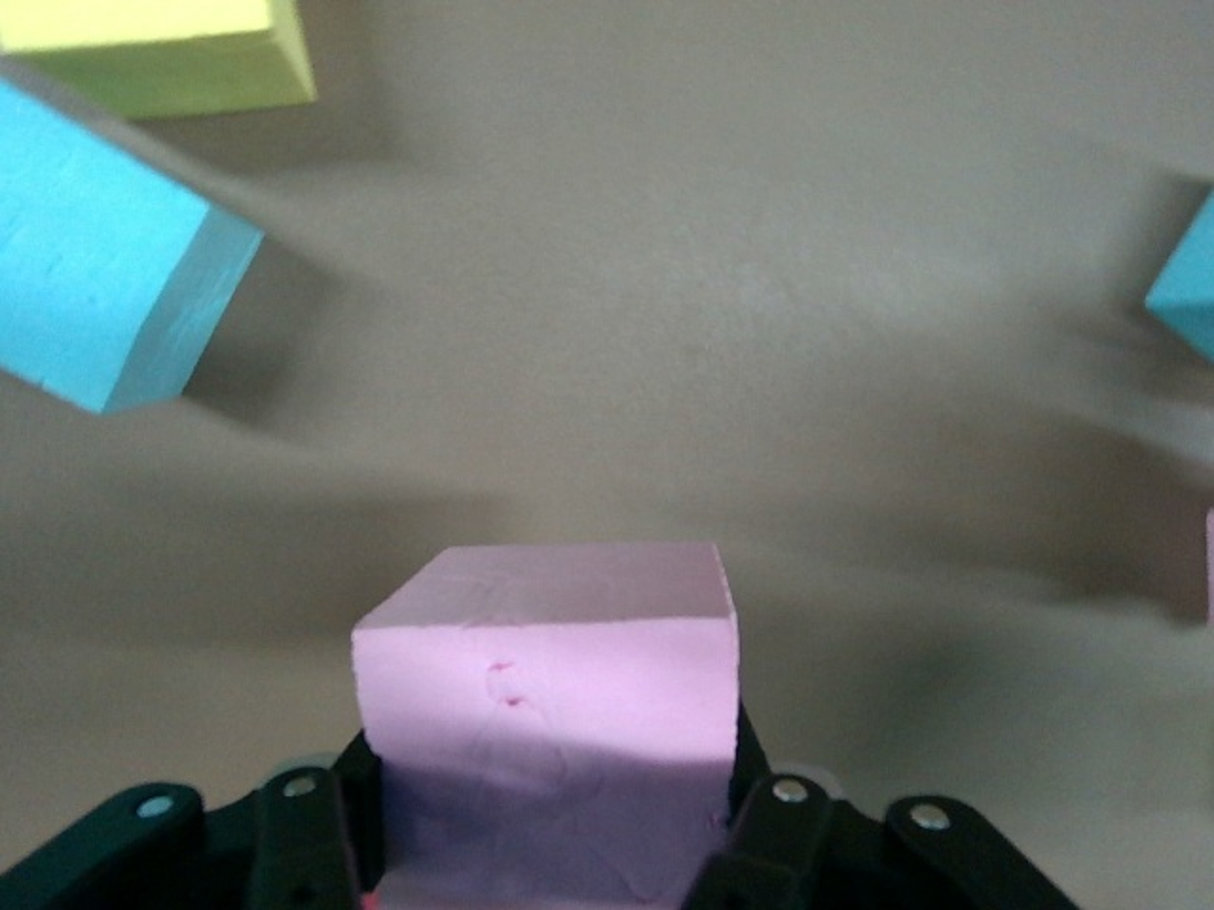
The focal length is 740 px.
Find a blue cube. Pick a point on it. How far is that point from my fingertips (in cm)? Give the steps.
Where the fingertips would meet: at (566, 741), depth: about 16.4 cm
Blue cube: at (124, 266), depth: about 18.2 cm
Forward = object depth - fingertip depth = 18.2 - 16.4 = 1.8 cm
Right of the fingertips: about -11.2 cm
Down from the fingertips: about -11.2 cm
Distance = sqrt(forward^2 + right^2 + down^2) = sqrt(1.8^2 + (-11.2)^2 + (-11.2)^2) = 15.9 cm
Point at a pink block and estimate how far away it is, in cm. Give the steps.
Location: (551, 687)
Edge pixels: (365, 724), (735, 724)
Size in the image = 735 - 365 = 370 px
Actual size: about 5.9 cm
Distance from the camera = focal length * actual size / size in the image = 740 * 5.9 / 370 = 11.8 cm
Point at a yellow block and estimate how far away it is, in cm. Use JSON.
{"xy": [148, 57], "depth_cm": 18.2}
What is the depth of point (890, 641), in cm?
31.7
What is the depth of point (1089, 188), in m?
0.297
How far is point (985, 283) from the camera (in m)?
0.296
